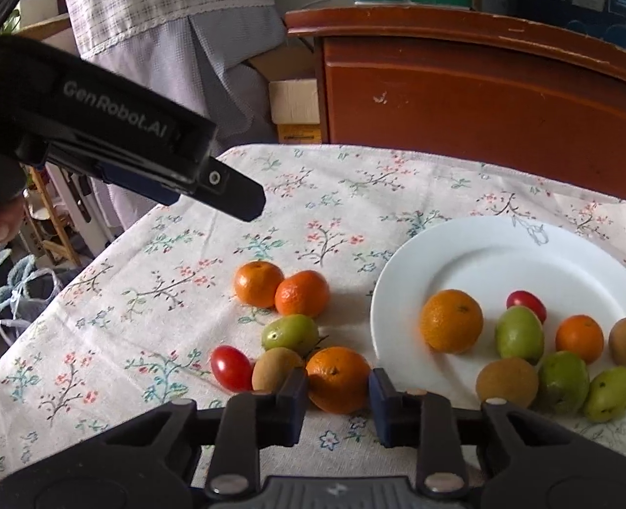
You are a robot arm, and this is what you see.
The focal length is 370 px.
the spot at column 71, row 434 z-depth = 16.2 centimeters
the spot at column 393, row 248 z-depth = 26.1 centimeters
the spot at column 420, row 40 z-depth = 28.4 centimeters
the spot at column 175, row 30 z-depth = 44.4 centimeters
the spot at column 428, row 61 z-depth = 29.4 centimeters
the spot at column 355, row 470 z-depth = 14.2 centimeters
